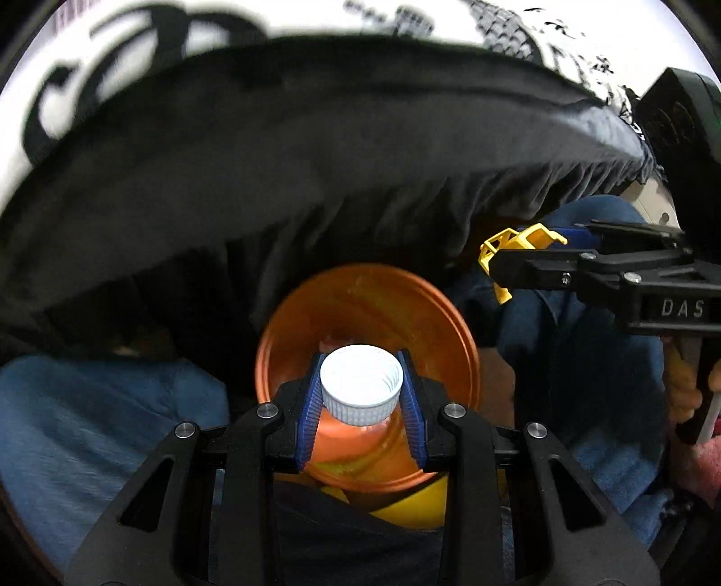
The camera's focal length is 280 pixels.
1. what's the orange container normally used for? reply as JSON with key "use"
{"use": "holding items"}
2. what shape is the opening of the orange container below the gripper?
round
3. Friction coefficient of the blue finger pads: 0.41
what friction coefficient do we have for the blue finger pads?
0.41
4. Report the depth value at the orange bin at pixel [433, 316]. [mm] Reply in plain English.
The scene depth at the orange bin at pixel [433, 316] is 328 mm.
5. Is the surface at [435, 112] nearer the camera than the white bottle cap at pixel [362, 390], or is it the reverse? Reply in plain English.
Of the surface at [435, 112] and the white bottle cap at pixel [362, 390], the camera is closer to the white bottle cap at pixel [362, 390].
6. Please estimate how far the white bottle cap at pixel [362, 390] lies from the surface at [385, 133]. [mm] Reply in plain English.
The white bottle cap at pixel [362, 390] and the surface at [385, 133] are 162 mm apart.
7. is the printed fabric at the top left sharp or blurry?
blurry
